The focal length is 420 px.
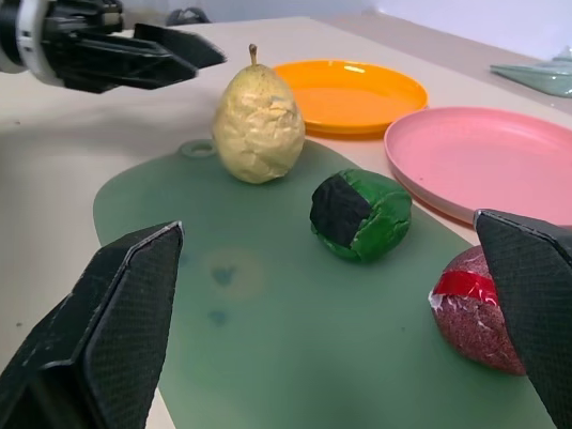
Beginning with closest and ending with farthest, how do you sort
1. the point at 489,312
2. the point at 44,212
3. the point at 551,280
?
the point at 551,280 → the point at 489,312 → the point at 44,212

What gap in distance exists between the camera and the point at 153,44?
0.903ft

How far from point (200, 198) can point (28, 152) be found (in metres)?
0.182

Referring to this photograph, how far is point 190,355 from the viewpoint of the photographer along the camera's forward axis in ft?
0.696

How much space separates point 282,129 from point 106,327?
25.3 centimetres

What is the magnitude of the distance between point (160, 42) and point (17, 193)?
0.531 feet

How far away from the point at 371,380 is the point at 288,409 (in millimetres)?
42

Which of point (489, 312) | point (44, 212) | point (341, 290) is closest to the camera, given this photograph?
point (489, 312)

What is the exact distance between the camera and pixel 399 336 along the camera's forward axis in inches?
8.78

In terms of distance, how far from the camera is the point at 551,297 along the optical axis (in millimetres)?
74

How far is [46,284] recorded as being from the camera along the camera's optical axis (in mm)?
251

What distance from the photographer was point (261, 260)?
269 mm

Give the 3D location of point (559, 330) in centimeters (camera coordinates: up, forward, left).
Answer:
(-2.0, 7.1, -4.7)

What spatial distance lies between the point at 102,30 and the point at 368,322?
257 mm

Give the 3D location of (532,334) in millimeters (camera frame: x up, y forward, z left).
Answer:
(-23, 79, -46)

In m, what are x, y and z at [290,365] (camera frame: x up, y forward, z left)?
(-0.074, 0.208, -0.002)

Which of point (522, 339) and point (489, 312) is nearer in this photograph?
point (522, 339)

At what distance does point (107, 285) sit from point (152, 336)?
0.017 metres

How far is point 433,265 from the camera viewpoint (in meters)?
0.267

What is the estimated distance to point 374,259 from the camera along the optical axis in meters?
0.255

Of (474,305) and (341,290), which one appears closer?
(474,305)

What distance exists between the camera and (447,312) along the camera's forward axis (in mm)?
202

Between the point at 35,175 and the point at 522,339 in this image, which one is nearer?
the point at 522,339
